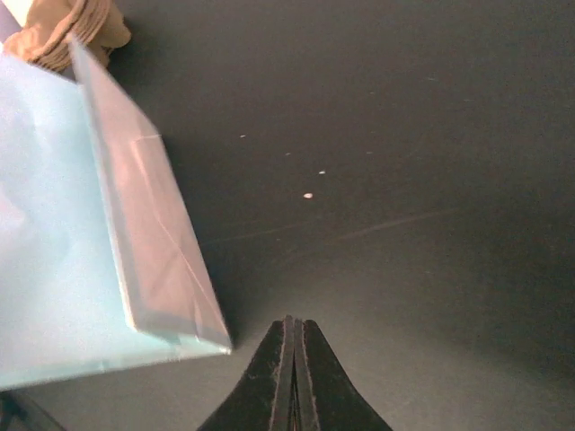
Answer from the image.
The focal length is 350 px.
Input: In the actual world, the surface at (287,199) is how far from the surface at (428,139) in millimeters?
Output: About 95 millimeters.
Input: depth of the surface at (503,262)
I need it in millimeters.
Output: About 167 millimeters.
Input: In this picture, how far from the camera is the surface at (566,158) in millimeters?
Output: About 164 millimeters.
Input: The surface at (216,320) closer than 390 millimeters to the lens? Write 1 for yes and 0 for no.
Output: 1
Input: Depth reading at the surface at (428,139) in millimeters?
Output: About 200 millimeters.
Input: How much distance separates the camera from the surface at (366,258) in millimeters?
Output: About 201 millimeters.
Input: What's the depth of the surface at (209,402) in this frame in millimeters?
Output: About 229 millimeters.
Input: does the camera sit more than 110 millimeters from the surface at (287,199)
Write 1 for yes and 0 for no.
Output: 1
